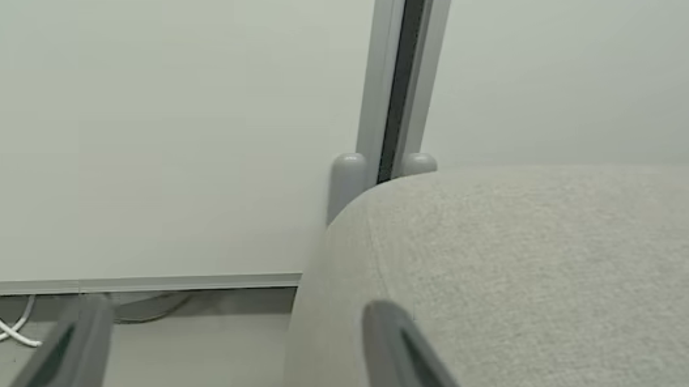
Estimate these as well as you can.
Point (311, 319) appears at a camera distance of 0.425 m.
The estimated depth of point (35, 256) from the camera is 0.710 m.
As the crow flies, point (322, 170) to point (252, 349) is 0.240 m.
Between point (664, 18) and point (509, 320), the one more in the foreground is point (509, 320).
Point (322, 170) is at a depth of 0.738 m.
